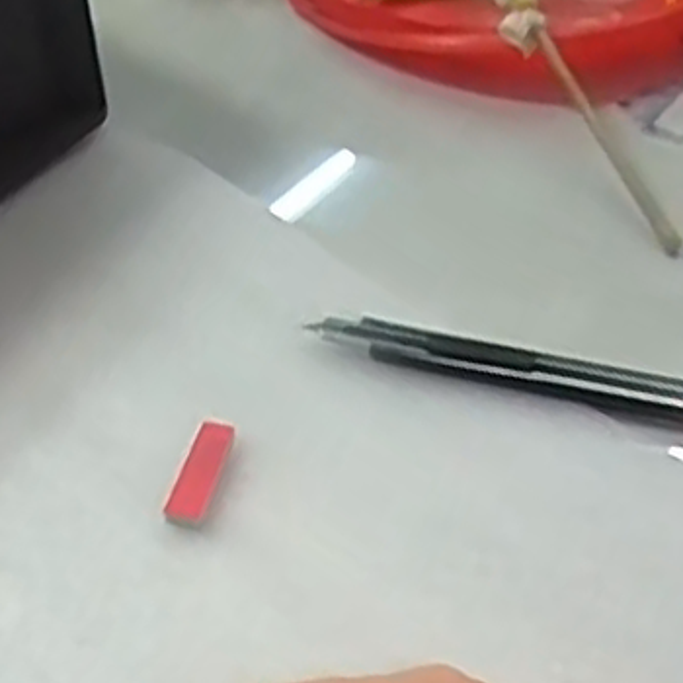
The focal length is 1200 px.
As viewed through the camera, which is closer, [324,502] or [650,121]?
[324,502]

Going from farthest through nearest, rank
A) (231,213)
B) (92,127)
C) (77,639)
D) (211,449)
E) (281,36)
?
(281,36) > (92,127) > (231,213) > (211,449) > (77,639)

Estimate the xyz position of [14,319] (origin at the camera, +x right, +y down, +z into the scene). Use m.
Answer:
(-0.119, -0.008, 0.431)

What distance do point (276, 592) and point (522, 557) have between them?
0.243 feet

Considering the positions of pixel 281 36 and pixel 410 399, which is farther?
pixel 281 36

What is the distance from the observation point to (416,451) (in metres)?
0.385

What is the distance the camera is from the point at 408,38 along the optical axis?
54.2 centimetres

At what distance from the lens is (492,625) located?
0.349 metres

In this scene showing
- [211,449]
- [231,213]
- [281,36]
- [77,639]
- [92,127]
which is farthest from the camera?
[281,36]

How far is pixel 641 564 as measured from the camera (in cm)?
36.4

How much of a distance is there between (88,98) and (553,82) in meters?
0.196

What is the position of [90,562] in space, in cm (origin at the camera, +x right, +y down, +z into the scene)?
(-7.6, 6.6, 36.3)

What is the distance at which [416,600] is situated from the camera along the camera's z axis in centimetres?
35.6

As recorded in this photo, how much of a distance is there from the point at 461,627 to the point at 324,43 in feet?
1.024

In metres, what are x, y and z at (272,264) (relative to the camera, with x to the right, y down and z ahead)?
(-0.026, -0.029, 0.442)

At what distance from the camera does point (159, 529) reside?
1.216 ft

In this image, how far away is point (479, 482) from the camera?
0.379m

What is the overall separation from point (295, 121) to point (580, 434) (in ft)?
0.710

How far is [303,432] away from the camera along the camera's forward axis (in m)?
0.394

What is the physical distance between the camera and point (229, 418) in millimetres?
395

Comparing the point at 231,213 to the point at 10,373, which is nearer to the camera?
the point at 10,373

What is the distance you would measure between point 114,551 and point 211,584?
0.032 m

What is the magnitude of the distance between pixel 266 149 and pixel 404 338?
0.516 feet
